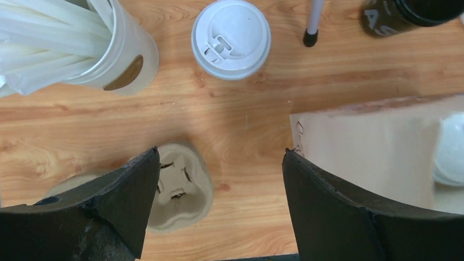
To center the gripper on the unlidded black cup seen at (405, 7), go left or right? right
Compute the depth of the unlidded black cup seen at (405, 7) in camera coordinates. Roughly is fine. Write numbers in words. twenty-seven centimetres
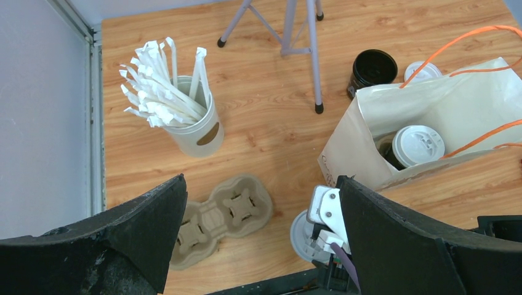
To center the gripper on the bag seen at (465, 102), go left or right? right
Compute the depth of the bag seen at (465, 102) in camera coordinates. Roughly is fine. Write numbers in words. forty-one centimetres
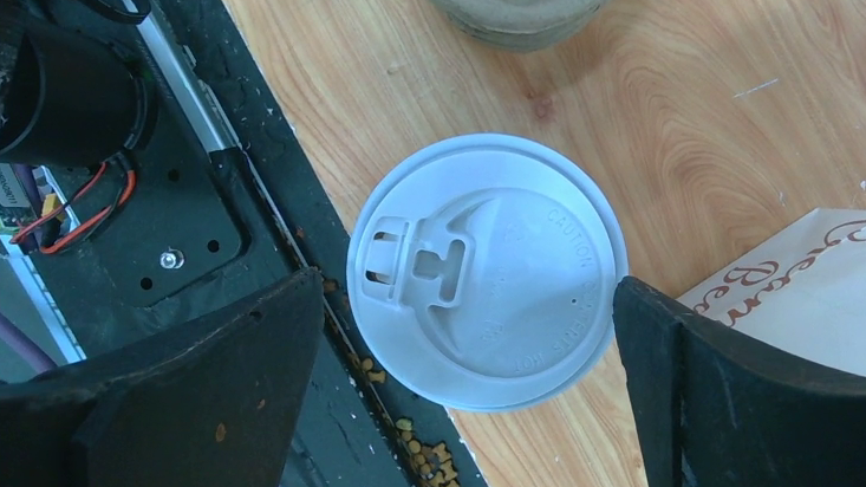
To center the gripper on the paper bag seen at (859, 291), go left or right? right
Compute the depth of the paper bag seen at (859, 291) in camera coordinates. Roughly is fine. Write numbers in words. sixteen centimetres
